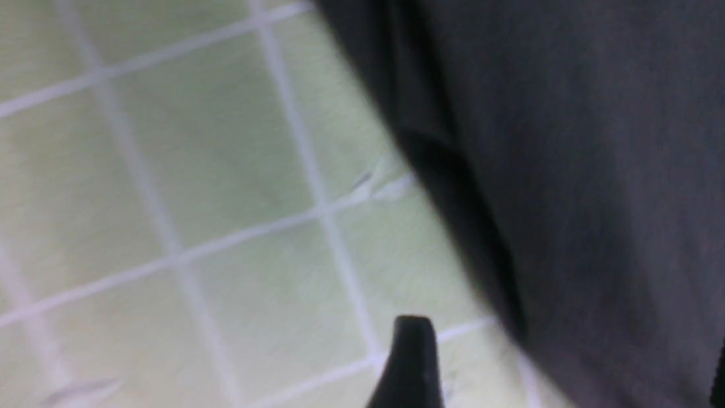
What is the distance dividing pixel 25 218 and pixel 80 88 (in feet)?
0.11

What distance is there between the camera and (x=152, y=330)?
15.6 cm

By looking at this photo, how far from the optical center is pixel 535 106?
0.474 feet

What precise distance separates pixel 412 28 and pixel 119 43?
0.07 meters

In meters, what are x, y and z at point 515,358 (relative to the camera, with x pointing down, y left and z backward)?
(0.044, -0.043, -0.170)

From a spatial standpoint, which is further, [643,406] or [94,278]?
[643,406]

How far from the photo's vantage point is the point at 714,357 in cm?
17.6

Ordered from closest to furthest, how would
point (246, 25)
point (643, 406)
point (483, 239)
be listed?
point (246, 25), point (483, 239), point (643, 406)

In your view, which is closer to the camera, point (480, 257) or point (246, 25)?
point (246, 25)

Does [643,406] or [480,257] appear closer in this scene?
[480,257]

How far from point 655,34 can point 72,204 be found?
14.3 cm

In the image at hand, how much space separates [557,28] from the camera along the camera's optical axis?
139 millimetres

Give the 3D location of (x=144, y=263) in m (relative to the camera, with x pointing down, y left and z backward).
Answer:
(0.015, 0.054, -0.150)

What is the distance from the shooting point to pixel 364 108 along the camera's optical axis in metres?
0.14

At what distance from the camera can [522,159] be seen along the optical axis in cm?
14.9

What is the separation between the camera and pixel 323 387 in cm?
16.7

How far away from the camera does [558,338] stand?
0.549ft

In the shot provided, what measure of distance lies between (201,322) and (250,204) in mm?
35

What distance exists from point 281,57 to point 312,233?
0.04 meters

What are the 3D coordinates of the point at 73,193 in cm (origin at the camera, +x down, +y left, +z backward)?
(-0.2, 6.8, -14.2)

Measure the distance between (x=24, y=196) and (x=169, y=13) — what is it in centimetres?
5.5

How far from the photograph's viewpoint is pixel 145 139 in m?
0.14

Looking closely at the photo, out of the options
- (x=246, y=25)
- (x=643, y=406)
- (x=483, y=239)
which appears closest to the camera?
(x=246, y=25)
